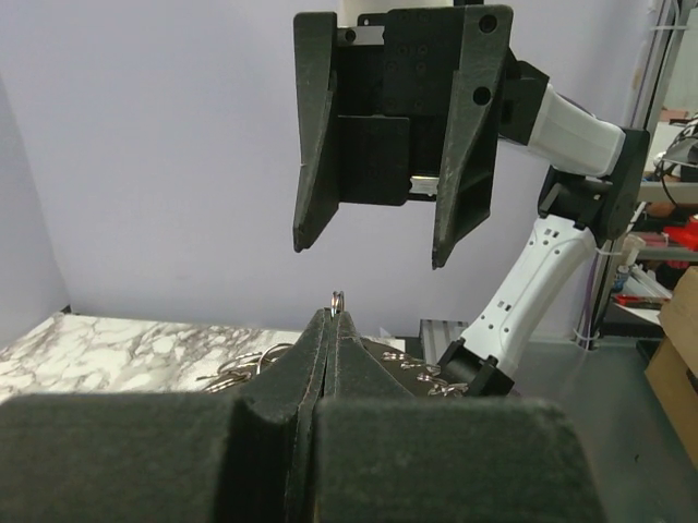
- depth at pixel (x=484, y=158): 21.6 cm.
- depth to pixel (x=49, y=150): 77.4 cm.
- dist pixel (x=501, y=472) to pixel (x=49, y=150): 96.2 cm.
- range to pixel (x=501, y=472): 3.0 cm.
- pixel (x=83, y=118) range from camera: 74.2 cm.
